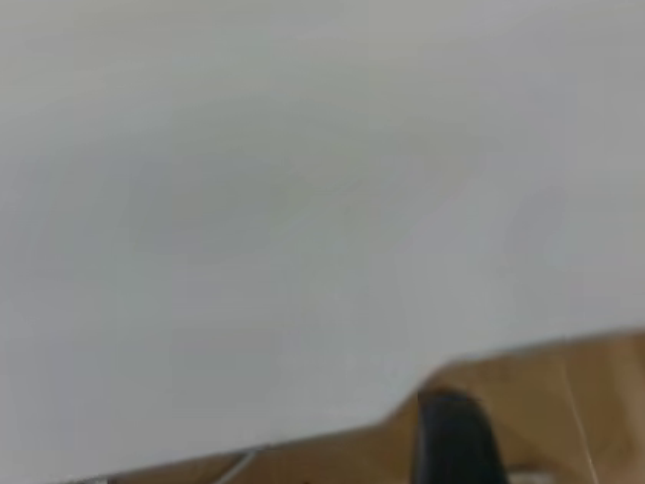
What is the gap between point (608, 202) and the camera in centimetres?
50.0

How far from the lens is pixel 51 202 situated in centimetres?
49.0

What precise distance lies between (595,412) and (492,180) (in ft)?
3.136

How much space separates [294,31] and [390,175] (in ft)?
0.328

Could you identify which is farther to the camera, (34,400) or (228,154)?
(228,154)

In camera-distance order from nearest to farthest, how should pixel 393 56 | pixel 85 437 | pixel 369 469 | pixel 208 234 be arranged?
pixel 85 437 → pixel 208 234 → pixel 393 56 → pixel 369 469

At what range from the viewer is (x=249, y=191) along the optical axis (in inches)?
19.51

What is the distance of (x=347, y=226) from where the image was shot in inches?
19.36

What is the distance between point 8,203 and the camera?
1.604ft

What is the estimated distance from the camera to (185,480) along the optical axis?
1.357m

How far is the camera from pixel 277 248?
487 millimetres

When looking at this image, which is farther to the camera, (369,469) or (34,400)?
(369,469)

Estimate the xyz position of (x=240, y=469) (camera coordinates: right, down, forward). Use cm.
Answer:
(-11.9, 33.0, 136.2)

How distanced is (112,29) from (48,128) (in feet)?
0.221

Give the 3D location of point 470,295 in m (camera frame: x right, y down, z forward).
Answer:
(0.075, 0.027, 0.483)

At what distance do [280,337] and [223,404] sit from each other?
1.73 inches

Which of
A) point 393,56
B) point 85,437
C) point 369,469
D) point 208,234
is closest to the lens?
point 85,437

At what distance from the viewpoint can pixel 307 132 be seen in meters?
0.506

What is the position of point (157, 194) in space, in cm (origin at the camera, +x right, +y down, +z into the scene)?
(-8.7, -2.5, 49.3)

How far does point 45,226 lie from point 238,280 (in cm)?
10.5

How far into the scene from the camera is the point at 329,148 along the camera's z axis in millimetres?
504

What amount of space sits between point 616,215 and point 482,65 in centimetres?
10.8
